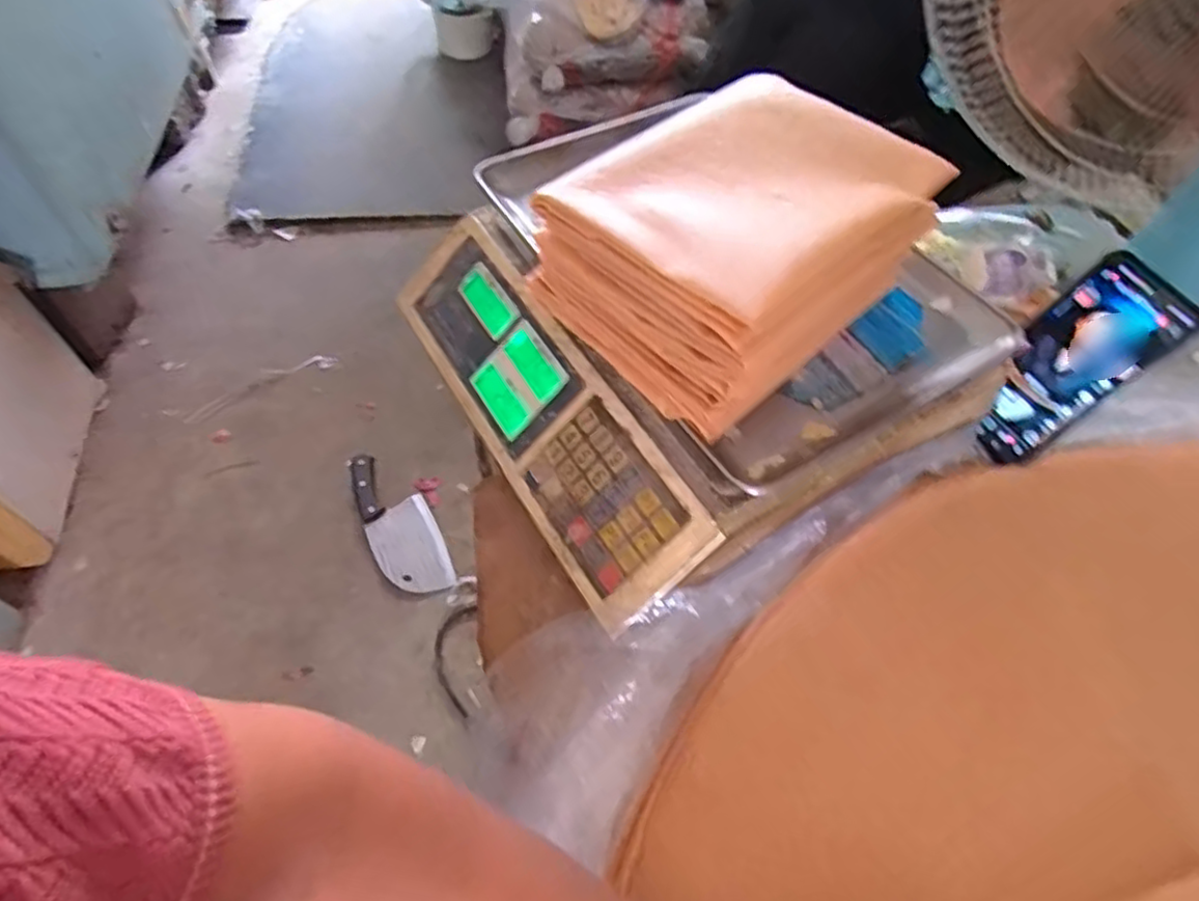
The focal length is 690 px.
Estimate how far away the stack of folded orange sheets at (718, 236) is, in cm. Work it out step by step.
Edges: (596, 352), (861, 117)
Actual span: about 21.6 cm
Span in the image = sqrt((861 - 596)^2 + (352 - 117)^2) = 354 px
Distance = focal length * actual span / span in the image = 690 * 21.6 / 354 = 42.1 cm
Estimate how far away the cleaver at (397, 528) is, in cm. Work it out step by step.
Edges: (370, 455), (421, 595)
Actual span: about 21.2 cm
Span in the image = sqrt((421 - 370)^2 + (595 - 455)^2) = 149 px
Distance = focal length * actual span / span in the image = 690 * 21.2 / 149 = 98.2 cm
